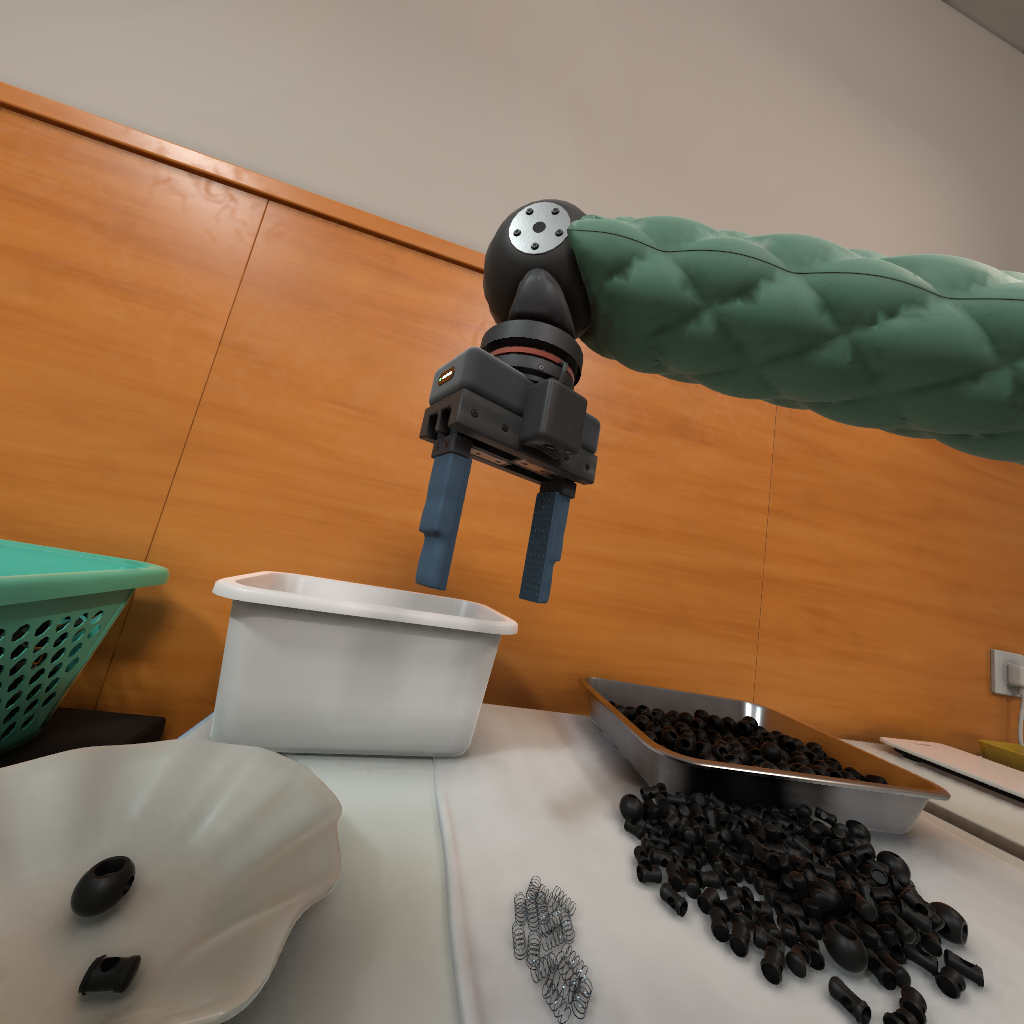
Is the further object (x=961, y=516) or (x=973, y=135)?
(x=973, y=135)

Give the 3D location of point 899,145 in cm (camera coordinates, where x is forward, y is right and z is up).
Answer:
(90.6, 92.7, 87.7)

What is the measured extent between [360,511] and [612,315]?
418 millimetres

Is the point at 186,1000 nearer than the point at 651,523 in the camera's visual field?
Yes

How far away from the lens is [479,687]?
0.343 meters

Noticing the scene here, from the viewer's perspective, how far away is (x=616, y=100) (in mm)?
728

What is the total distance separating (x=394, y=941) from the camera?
0.170 meters

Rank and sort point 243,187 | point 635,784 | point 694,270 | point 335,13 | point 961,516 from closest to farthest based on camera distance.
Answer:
1. point 694,270
2. point 635,784
3. point 243,187
4. point 335,13
5. point 961,516

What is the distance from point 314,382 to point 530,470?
0.429 m

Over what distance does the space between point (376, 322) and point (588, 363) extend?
33.8 centimetres

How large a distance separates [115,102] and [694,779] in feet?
3.556

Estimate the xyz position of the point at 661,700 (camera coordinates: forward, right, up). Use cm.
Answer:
(54.3, 21.4, -27.0)

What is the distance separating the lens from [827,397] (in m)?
0.211

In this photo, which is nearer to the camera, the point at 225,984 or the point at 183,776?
the point at 225,984

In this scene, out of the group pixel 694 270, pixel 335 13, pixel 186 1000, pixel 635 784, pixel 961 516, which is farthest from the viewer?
pixel 961 516

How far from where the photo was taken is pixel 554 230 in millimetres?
225

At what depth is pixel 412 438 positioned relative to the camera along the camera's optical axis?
55.3 centimetres

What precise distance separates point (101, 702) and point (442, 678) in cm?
43.5

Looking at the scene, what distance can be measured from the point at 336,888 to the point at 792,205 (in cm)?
124.2

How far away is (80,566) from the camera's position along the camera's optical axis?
409 mm

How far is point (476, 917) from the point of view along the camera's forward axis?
188 millimetres

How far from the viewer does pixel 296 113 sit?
584 mm

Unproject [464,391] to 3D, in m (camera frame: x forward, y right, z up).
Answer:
(0.198, -0.025, 0.063)
